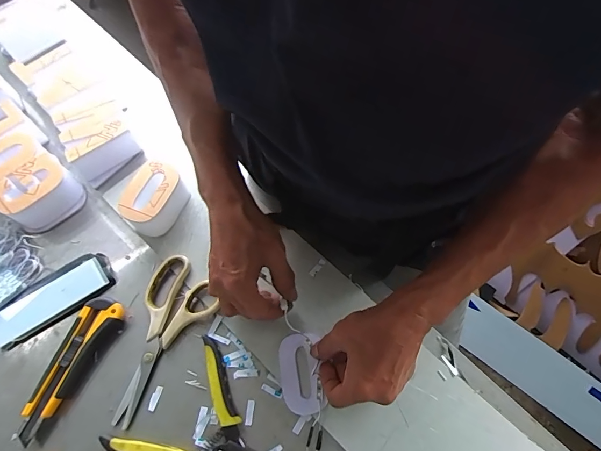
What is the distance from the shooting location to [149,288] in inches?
18.01

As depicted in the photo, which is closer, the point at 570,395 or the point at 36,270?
the point at 36,270

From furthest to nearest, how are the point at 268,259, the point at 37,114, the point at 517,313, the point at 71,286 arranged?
the point at 517,313 → the point at 37,114 → the point at 71,286 → the point at 268,259

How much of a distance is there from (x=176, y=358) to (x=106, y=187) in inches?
10.15

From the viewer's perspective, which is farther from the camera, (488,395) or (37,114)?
(37,114)

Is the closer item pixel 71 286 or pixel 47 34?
pixel 71 286

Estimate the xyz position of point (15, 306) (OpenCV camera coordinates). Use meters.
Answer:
(-0.326, 0.095, 0.462)

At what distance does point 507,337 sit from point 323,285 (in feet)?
2.967

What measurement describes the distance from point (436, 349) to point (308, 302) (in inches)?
6.16

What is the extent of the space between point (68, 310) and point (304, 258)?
28.2cm

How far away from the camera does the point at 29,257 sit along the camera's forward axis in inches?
19.26

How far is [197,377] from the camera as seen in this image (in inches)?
16.53

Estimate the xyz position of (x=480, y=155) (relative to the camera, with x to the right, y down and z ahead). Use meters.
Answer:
(0.132, -0.051, 0.273)

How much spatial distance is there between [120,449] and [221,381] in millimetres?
115

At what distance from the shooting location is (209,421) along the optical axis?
397 mm

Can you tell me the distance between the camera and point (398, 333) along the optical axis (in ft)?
1.065

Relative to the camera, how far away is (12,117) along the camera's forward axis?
0.540 m

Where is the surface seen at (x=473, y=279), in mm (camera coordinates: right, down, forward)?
(151, 47, 317)

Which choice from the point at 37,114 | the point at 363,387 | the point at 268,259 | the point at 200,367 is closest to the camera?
the point at 363,387

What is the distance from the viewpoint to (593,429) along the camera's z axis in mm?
977

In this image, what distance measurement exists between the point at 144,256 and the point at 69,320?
10.7cm

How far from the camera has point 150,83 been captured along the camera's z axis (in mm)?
653

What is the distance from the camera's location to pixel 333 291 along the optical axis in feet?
1.483
